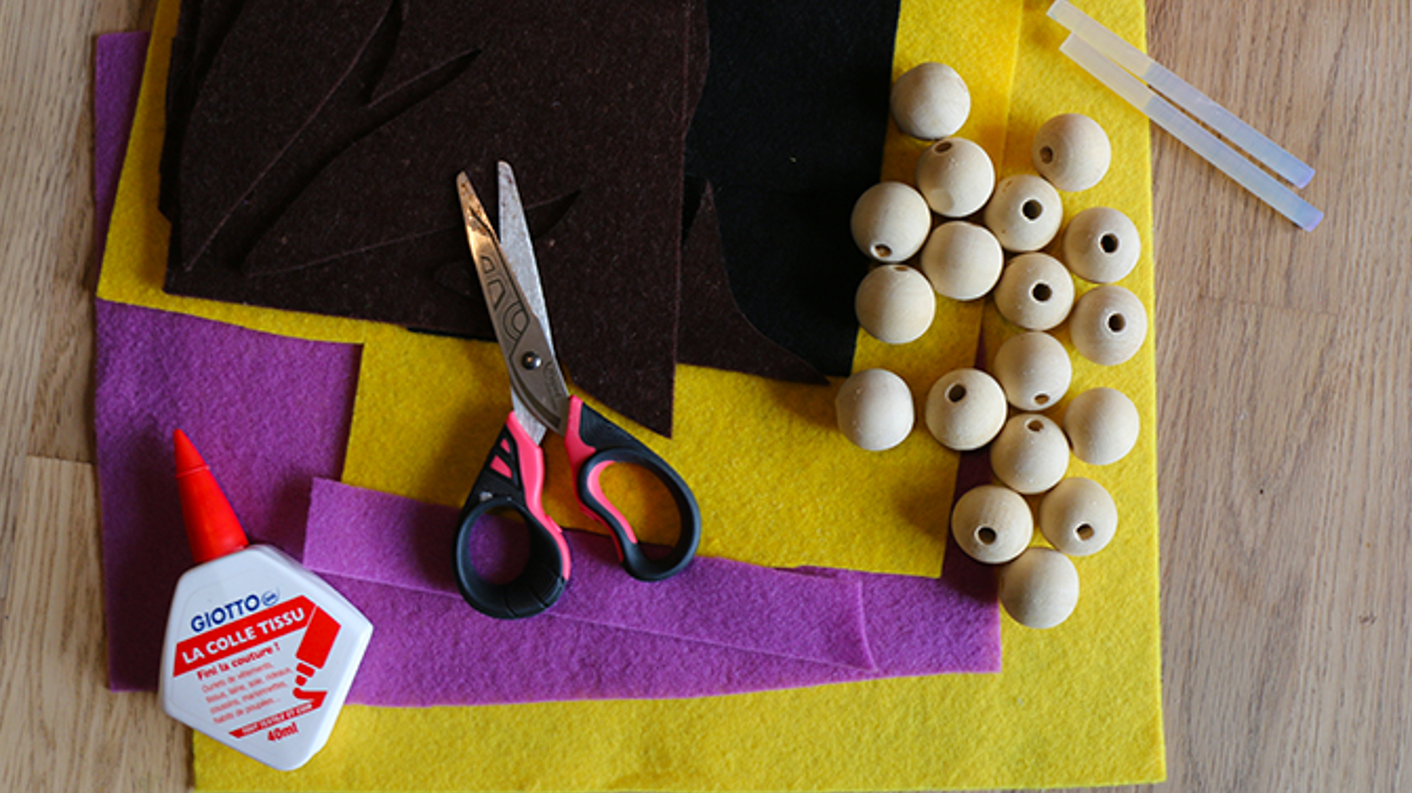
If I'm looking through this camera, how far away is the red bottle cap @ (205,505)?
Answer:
Roughly 44.6 centimeters.
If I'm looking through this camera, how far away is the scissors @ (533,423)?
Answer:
Roughly 44.7 centimeters.
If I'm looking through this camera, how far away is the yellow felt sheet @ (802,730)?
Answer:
Roughly 46.4 centimeters.
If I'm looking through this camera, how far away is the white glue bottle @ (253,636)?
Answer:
Roughly 44.8 centimeters.
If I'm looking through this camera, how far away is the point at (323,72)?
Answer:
Roughly 45.5 centimeters.
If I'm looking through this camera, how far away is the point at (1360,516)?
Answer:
Roughly 47.4 centimeters.
